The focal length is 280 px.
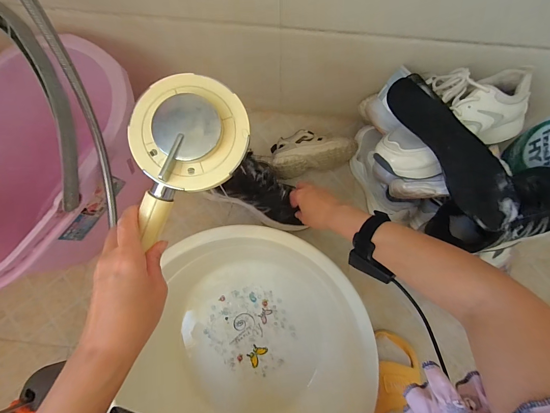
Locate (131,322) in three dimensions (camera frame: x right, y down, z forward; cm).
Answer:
(-12.0, 9.7, 23.8)

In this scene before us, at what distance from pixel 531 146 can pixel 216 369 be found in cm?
79.4

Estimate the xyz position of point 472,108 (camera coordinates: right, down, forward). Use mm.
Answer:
(297, -147, 426)

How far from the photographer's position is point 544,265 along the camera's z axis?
0.648 meters

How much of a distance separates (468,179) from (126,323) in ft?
1.571

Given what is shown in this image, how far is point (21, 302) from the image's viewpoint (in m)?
0.638

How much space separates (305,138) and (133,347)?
513mm

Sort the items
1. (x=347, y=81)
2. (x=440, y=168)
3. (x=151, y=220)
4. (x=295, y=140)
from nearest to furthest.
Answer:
(x=151, y=220), (x=440, y=168), (x=347, y=81), (x=295, y=140)

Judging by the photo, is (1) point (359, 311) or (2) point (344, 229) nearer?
(2) point (344, 229)

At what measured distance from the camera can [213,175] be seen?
0.926 feet

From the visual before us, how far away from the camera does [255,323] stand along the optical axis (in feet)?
2.049

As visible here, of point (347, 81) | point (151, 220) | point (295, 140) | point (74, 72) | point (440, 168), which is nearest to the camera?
point (151, 220)

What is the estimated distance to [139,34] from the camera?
1.691 ft

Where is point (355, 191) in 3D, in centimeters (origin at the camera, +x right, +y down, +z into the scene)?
(19.2, -3.5, 67.5)

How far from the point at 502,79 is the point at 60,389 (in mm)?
684

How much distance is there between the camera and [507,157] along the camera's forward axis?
626 mm

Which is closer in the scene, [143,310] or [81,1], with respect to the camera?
[143,310]

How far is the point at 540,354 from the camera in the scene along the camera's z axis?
0.217 metres

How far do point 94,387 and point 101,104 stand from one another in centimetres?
42.2

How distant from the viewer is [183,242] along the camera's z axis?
0.494 metres

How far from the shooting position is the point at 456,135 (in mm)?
420

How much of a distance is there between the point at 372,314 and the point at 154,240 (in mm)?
538

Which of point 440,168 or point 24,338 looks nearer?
point 440,168
